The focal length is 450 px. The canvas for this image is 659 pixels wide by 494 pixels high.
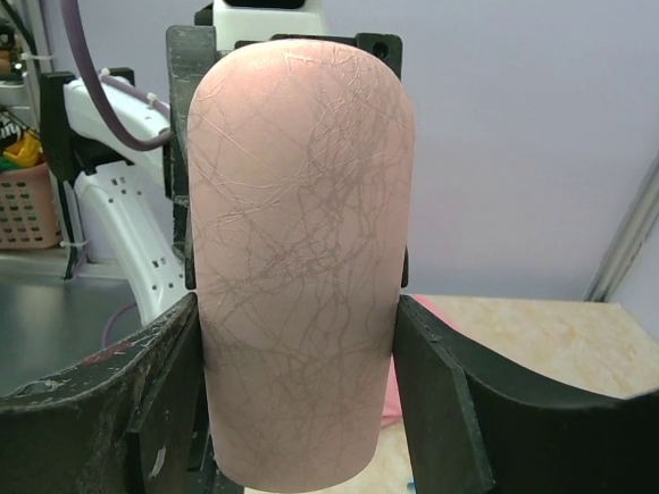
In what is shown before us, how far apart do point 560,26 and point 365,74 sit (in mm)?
709

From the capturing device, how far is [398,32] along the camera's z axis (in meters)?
0.65

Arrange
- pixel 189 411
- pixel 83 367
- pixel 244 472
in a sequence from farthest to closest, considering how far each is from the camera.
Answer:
pixel 244 472, pixel 189 411, pixel 83 367

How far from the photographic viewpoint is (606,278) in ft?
2.96

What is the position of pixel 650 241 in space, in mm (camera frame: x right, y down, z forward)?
(593, -11, 831)

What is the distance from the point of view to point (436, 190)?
2.602 feet

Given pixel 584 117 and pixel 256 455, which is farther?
pixel 584 117

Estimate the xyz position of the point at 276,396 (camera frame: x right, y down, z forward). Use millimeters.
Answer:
(-15, 42, 123)

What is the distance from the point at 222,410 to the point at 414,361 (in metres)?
0.06

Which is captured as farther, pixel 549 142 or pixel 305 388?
pixel 549 142

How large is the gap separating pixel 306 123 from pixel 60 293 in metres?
0.78

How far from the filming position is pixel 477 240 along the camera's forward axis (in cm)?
85.4

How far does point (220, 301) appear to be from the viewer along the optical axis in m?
0.12

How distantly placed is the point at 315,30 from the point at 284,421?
0.18m

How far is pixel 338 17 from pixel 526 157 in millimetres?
396

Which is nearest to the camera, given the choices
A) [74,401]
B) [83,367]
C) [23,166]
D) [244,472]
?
[74,401]

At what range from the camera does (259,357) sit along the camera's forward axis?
119 mm

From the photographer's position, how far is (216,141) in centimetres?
10.6

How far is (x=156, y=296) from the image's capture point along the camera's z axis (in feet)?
1.58

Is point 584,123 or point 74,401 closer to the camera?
point 74,401

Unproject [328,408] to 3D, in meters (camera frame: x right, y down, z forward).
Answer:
(0.000, 0.046, 0.127)

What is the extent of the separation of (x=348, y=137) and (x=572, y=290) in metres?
0.97

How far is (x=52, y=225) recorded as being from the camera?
788 mm
